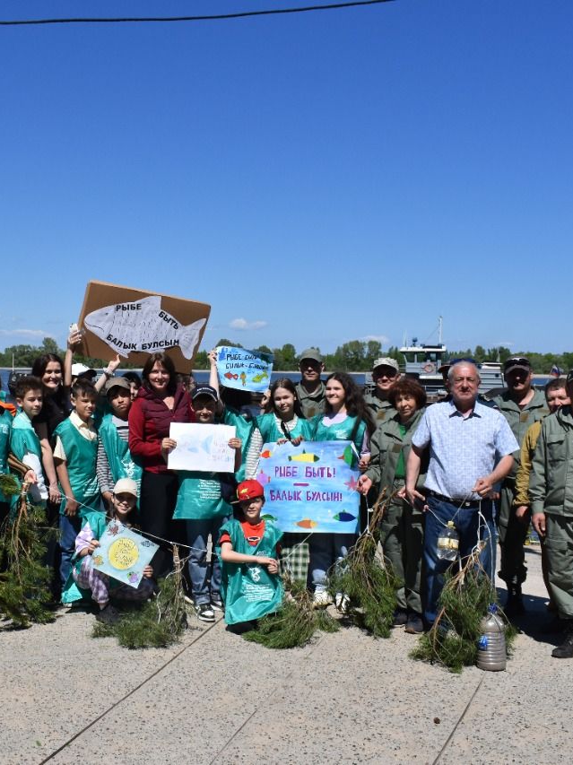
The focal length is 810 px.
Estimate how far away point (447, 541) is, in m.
5.629
